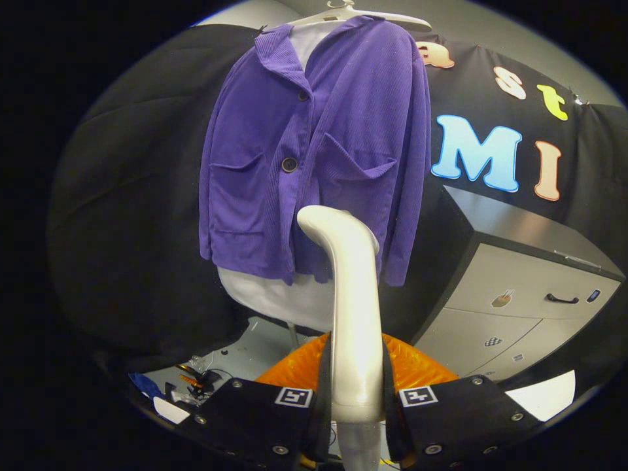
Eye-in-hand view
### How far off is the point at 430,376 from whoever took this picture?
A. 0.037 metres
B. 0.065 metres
B

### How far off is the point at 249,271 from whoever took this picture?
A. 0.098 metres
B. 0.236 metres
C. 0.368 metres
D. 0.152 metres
C

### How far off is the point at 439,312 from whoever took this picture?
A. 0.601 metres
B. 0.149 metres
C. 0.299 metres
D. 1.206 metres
C

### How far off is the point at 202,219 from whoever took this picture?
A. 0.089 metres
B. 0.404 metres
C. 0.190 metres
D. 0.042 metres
B

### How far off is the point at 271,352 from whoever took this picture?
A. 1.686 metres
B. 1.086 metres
B

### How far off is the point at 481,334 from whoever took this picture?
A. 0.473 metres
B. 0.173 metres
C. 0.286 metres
C

